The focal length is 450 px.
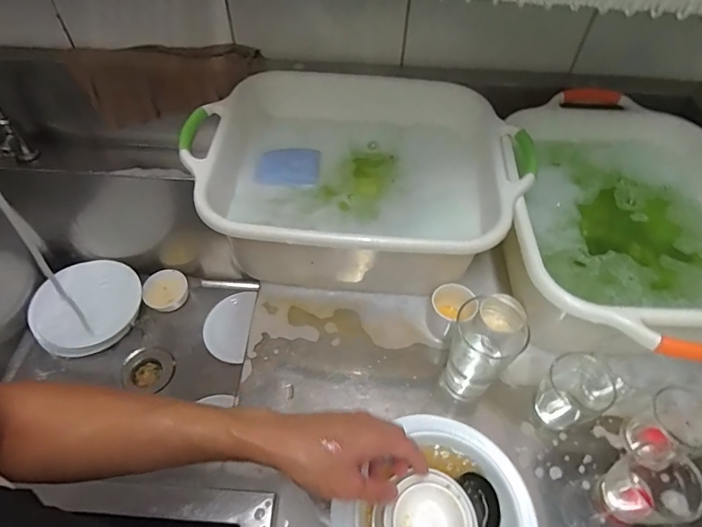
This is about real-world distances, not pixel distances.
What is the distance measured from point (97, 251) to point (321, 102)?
706mm

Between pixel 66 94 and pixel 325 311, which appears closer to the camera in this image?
pixel 325 311

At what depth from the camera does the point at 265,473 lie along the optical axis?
0.564 m

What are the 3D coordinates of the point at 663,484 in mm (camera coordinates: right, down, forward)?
(386, 274, 553)

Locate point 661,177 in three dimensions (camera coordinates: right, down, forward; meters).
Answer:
(0.507, -0.141, 0.730)

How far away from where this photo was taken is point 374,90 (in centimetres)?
78.7

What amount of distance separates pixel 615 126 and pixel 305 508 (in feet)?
2.469

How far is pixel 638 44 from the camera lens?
2.433 ft

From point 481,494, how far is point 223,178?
0.564 meters

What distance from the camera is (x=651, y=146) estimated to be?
0.736 meters

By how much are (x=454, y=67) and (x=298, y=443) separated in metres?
0.666

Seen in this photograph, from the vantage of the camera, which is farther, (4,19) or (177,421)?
(4,19)

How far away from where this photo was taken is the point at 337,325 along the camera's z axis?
0.692m

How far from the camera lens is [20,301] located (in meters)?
1.054

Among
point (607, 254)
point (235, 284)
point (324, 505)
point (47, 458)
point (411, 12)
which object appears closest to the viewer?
point (47, 458)

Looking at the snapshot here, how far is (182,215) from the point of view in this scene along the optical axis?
1056 millimetres

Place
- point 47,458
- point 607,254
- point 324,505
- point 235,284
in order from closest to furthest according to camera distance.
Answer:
point 47,458
point 324,505
point 607,254
point 235,284

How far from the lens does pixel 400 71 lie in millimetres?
789

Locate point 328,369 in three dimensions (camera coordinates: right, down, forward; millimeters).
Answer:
(-33, 155, 654)

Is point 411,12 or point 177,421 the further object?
point 411,12

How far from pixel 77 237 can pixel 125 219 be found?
0.452 feet

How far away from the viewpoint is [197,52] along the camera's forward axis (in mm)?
793

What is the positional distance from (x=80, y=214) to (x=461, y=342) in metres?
0.918
